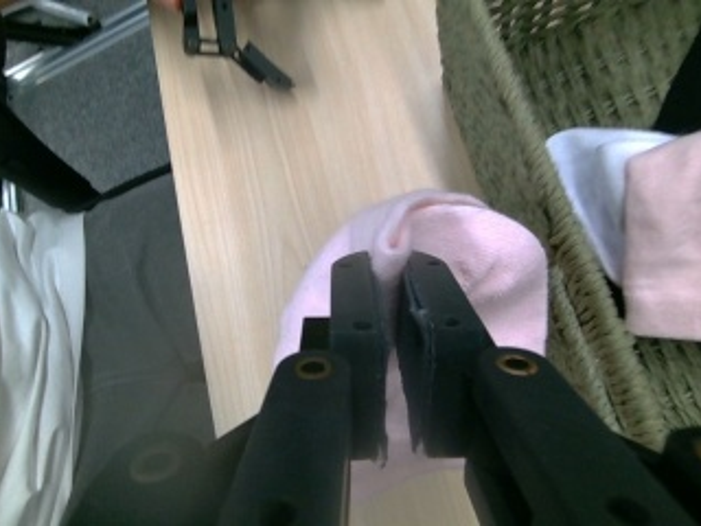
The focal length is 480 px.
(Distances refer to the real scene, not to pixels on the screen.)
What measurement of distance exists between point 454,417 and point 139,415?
14.70 inches

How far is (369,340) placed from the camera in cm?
7.7

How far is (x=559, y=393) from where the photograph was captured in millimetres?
64

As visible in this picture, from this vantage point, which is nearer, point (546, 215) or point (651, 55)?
point (546, 215)

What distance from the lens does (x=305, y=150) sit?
31.7 centimetres

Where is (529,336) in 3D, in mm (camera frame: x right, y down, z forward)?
(55, 23, 148)

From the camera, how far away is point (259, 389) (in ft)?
0.95

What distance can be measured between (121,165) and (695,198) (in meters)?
1.26

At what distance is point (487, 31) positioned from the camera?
6.73 inches

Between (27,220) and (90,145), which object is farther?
(90,145)

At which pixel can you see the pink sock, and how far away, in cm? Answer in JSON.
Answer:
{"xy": [472, 246], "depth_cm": 13.6}

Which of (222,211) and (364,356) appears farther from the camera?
(222,211)

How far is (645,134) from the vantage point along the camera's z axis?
227 millimetres

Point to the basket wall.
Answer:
(509,165)

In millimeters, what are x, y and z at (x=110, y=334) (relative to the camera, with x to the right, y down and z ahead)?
(-206, 61, 405)

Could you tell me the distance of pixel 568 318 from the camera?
7.36 inches

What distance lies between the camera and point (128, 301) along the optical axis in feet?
1.35

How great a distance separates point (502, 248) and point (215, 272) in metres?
0.22

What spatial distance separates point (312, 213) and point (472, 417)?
23.9 cm
